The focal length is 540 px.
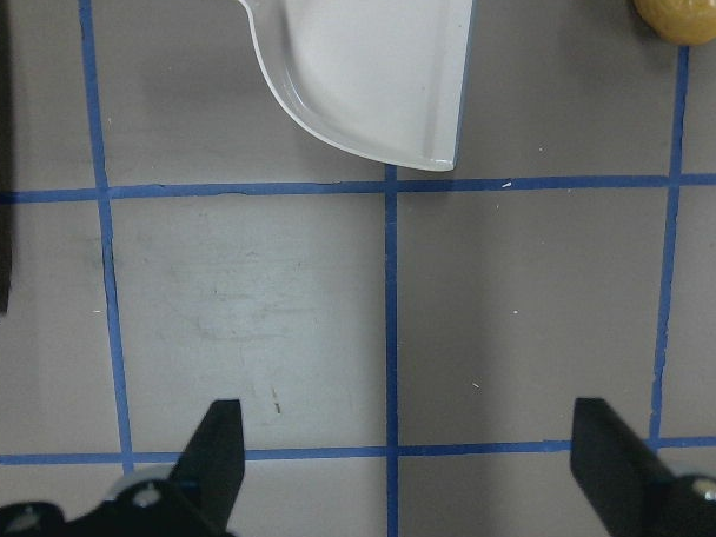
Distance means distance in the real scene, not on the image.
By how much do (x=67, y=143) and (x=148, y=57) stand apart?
0.323ft

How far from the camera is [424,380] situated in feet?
1.559

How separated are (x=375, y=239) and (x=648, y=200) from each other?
23.5cm

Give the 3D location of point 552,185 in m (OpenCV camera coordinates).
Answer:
(0.165, -0.070, 0.459)

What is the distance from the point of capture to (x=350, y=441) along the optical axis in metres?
0.480

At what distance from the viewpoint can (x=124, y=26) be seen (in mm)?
445

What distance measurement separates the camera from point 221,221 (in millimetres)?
461

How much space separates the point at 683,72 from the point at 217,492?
1.641 feet

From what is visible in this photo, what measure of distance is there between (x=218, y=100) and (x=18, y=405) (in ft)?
1.036

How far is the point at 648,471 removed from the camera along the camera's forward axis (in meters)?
0.103

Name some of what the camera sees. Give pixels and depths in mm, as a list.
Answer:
- beige dustpan (383, 73): 436 mm

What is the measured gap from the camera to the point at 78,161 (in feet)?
1.495

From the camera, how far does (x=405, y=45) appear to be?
1.417 feet

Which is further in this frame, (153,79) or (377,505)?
(377,505)

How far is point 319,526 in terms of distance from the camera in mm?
487

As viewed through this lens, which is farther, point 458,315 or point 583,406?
point 458,315

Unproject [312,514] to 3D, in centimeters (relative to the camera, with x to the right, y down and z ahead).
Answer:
(-4.0, 22.0, 48.6)
